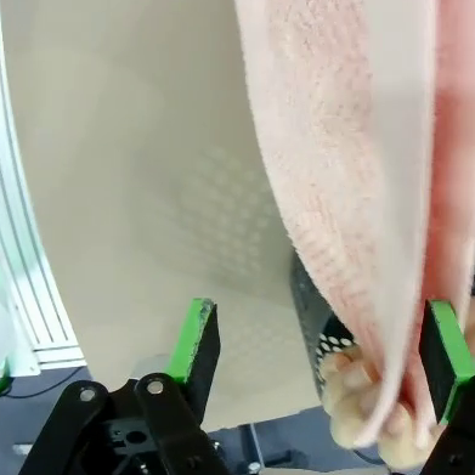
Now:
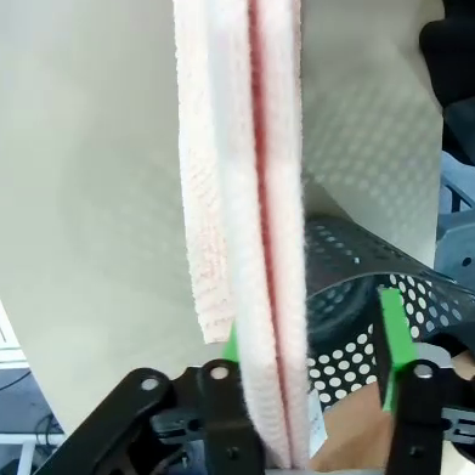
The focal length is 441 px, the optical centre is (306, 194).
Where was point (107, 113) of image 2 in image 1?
[171, 111]
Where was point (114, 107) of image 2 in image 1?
[178, 105]
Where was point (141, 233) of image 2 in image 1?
[202, 224]
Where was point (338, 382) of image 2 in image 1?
hidden
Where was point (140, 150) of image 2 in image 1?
[202, 144]
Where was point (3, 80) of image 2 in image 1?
[67, 81]
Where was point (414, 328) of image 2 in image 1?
hidden
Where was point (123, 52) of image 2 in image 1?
[185, 54]
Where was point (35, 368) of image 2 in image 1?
[92, 362]
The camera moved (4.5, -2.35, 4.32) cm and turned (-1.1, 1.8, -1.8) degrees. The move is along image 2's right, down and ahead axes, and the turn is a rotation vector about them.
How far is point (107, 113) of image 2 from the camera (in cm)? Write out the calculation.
Same point in image 1: (171, 111)
Lens distortion: too large to triangulate
Depth by eye: about 43.0 cm
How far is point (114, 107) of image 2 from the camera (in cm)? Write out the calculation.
Same point in image 1: (178, 105)
Lens distortion: too large to triangulate
Depth by eye: about 43.1 cm
